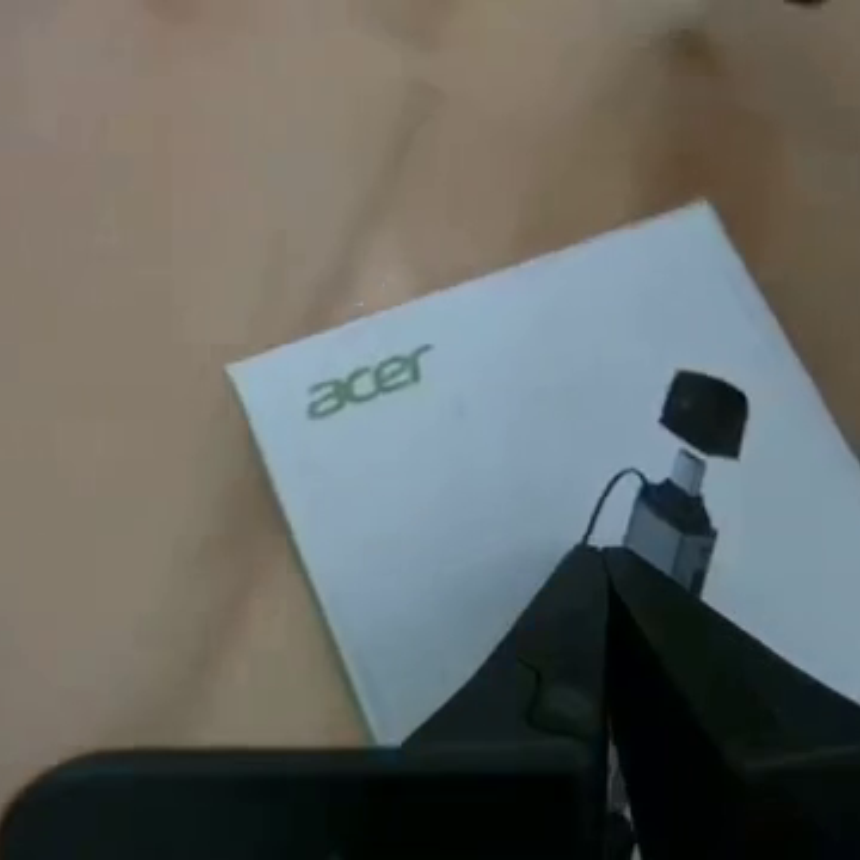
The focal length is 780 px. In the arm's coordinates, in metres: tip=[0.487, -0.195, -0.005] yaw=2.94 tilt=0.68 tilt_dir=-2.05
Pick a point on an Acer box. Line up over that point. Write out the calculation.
Acer box: pixel (541, 455)
Spot straight below the gripper: (594, 571)
Error right in the image ~ -0.012 m
Error up in the image ~ 0.012 m
Image right, in the arm's axes = (cos(yaw), sin(yaw)) = (cos(2.94), sin(2.94)) = (-0.980, 0.200)
Image up, in the arm's axes = (-sin(yaw), cos(yaw)) = (-0.200, -0.980)
Move = error right * image right + error up * image up = -0.012 * (-0.980, 0.200) + 0.012 * (-0.200, -0.980) = (0.009, -0.014) m
Target = tip + move = (0.487, -0.195) + (0.009, -0.014) = (0.496, -0.209) m
Length of the move = sqrt(0.009**2 + (-0.014)**2) = 0.017 m
Lined up to begin with (within 0.02 m)? 0.017 < 0.02, so yes
